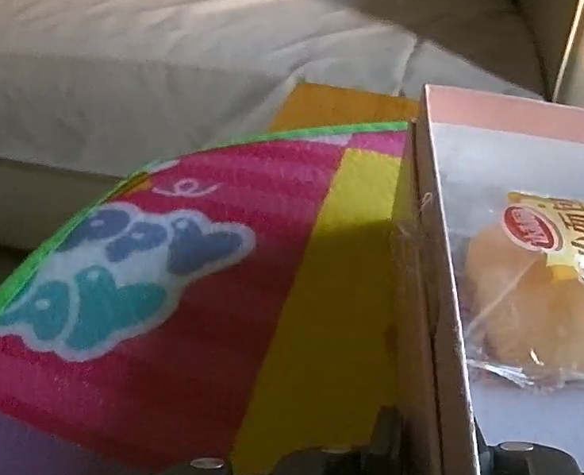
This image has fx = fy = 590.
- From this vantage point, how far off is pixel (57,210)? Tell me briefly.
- Maybe 0.823 m.
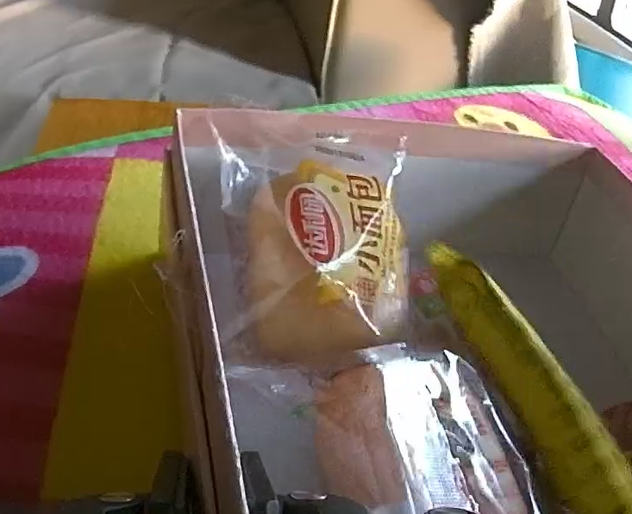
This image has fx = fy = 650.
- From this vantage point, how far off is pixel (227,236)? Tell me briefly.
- Maybe 0.209 m.
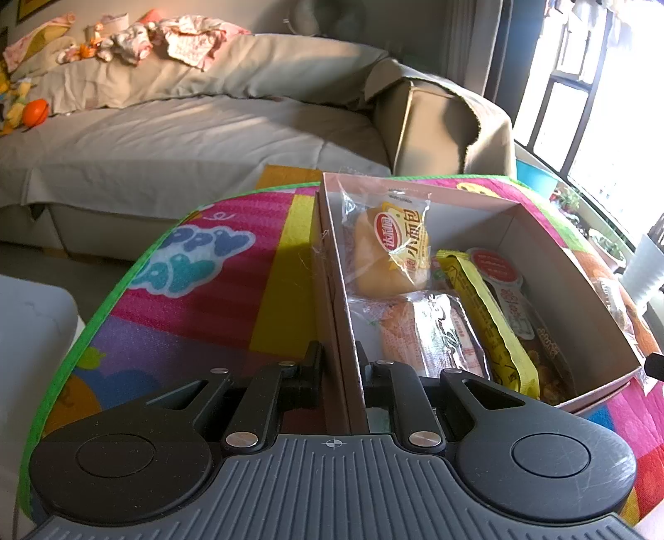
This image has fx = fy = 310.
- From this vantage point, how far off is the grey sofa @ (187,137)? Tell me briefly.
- Maybe 0.649 m.
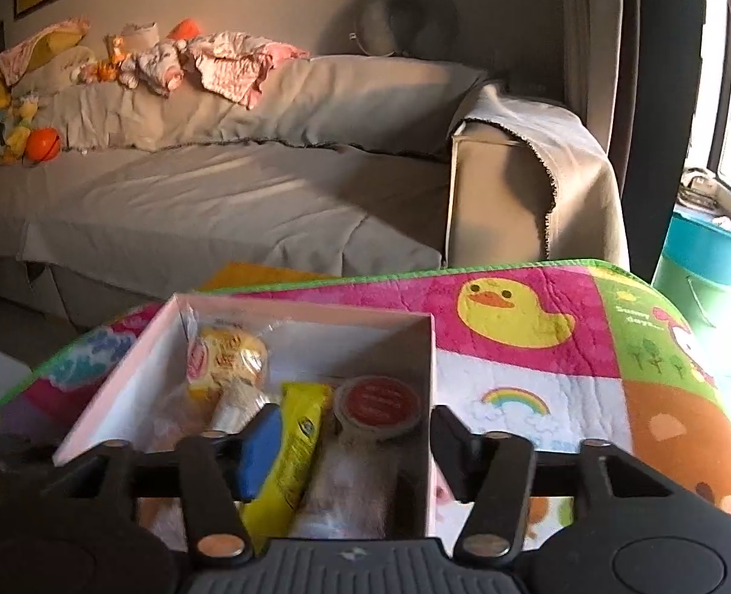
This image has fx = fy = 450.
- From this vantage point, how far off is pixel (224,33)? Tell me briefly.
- Maybe 1.236 m.
